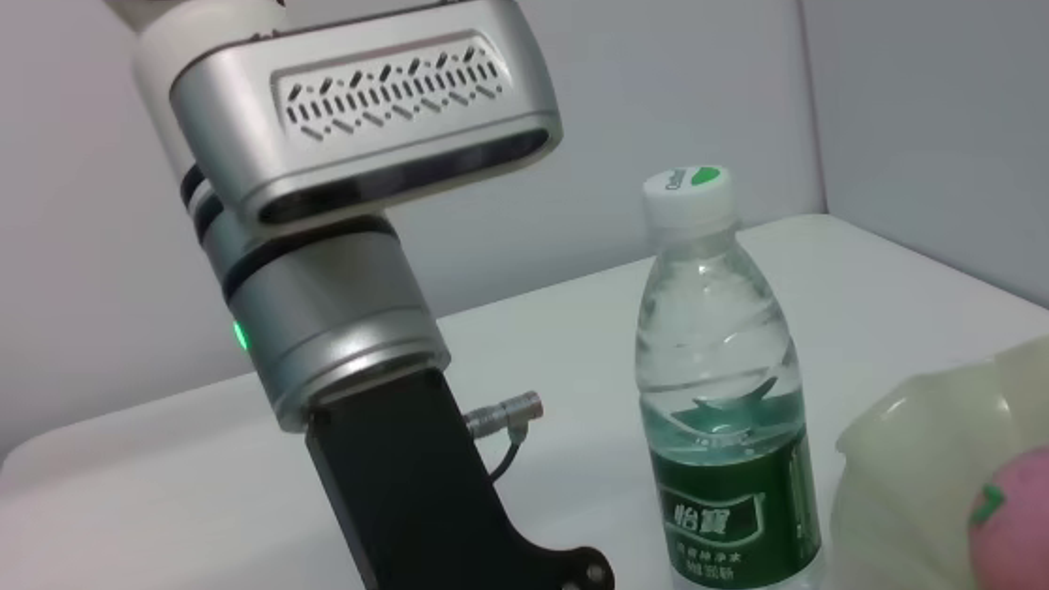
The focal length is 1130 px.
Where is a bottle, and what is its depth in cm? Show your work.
Location: (717, 359)
Edge pixels: (644, 416), (802, 393)
Apparent span = sqrt((802 - 644)^2 + (416 - 393)^2) = 160 px
True span: about 5.7 cm
Depth = focal length * true span / apparent span = 1130 * 5.7 / 160 = 40.3 cm
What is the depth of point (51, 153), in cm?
72.2
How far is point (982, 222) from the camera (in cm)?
69.4
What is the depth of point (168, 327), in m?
0.783
